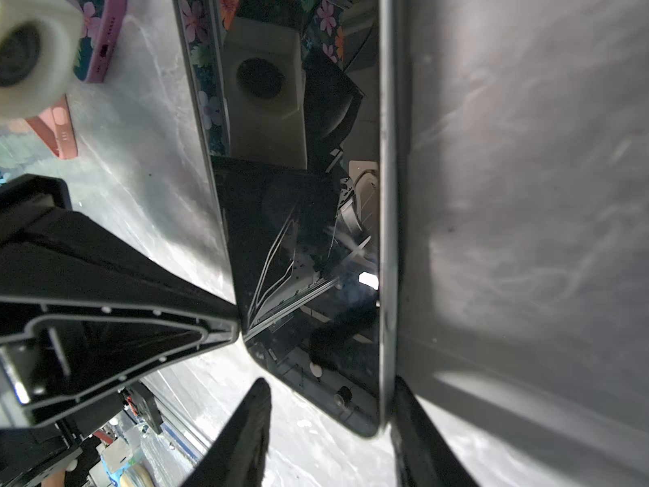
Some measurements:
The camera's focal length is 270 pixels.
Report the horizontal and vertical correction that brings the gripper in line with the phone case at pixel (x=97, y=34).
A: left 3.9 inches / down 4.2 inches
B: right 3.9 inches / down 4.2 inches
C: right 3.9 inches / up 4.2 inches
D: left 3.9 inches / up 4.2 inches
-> D: left 3.9 inches / up 4.2 inches
